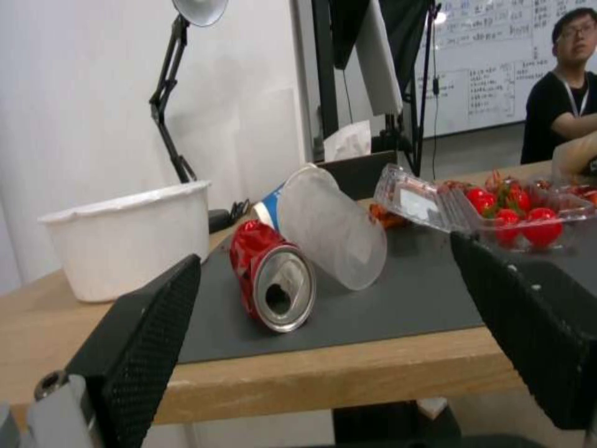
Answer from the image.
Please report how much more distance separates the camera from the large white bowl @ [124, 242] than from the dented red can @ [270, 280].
0.12 m.
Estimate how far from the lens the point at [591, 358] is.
0.06 m.
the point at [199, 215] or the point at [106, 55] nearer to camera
The point at [199, 215].
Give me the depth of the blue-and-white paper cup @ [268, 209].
0.45 m.
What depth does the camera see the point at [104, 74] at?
0.83 m.
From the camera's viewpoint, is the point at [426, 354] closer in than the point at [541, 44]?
Yes.
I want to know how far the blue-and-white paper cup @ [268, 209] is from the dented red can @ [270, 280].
0.22 m.
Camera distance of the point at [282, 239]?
0.31 m.
